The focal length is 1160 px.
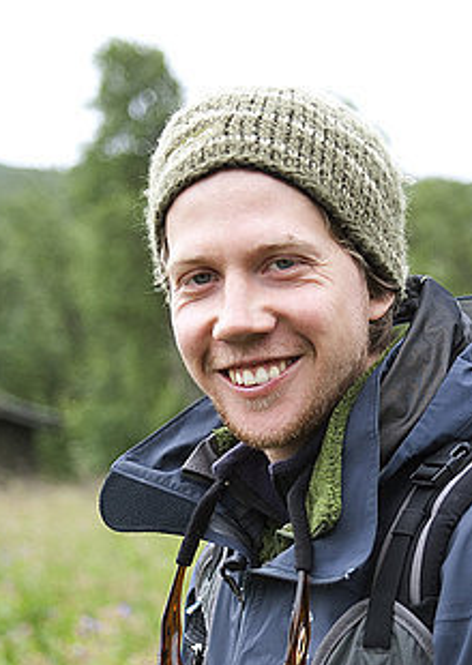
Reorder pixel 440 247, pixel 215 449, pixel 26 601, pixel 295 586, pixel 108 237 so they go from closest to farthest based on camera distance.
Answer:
1. pixel 295 586
2. pixel 215 449
3. pixel 26 601
4. pixel 108 237
5. pixel 440 247

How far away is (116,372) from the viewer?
42.1m

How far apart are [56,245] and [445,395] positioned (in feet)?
223

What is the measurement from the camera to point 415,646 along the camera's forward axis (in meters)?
1.93

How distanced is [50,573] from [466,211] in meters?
32.9

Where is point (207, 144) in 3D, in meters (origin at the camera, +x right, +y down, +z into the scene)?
(-0.06, -0.38, 2.41)

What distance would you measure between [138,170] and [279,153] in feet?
105

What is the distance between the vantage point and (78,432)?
4014 cm

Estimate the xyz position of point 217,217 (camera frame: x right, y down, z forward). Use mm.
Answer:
(-36, -231, 2380)

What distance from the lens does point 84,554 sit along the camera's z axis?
11.6 meters

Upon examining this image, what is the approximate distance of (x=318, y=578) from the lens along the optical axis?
6.93ft

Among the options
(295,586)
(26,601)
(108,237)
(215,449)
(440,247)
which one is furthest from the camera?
(440,247)

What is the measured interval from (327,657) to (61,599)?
8.33 m

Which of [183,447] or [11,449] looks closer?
[183,447]

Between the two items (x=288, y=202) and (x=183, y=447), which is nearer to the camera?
(x=288, y=202)

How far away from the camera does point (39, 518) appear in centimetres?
1453

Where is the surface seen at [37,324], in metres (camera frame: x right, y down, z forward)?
(-10.46, -0.37, 61.86)

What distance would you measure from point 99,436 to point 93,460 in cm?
116

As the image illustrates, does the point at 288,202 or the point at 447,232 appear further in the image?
the point at 447,232

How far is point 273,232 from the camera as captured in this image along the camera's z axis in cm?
234

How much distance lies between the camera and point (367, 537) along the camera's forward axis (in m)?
2.07

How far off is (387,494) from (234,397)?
1.31 ft

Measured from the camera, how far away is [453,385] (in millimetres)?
2223
